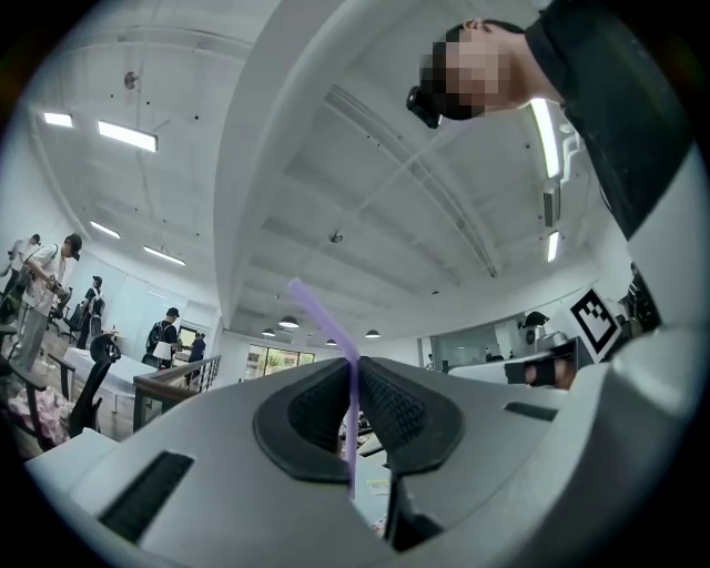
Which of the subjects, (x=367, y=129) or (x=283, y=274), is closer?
(x=367, y=129)

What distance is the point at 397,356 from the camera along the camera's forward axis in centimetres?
587.5

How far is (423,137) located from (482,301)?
15.479ft

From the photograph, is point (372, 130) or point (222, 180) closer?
point (222, 180)

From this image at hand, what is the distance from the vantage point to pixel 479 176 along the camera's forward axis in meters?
1.888

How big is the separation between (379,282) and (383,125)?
13.211ft

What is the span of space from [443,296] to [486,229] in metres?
2.999

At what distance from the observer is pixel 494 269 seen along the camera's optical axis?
3.754 meters

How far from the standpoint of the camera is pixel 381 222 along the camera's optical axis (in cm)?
299.8

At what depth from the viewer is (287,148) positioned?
1423 mm

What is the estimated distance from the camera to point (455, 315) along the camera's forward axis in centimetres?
478.0

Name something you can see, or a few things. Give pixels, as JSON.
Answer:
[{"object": "thin purple straw", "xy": [350, 414]}]

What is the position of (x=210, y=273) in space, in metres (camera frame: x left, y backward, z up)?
(4.170, -3.991, 0.179)

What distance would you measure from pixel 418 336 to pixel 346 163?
18.035 feet

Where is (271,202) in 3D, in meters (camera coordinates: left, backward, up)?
(1.436, -2.597, 1.352)

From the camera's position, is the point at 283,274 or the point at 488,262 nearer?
the point at 488,262

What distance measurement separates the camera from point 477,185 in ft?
6.619

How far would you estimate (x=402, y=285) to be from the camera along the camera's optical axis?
5130mm
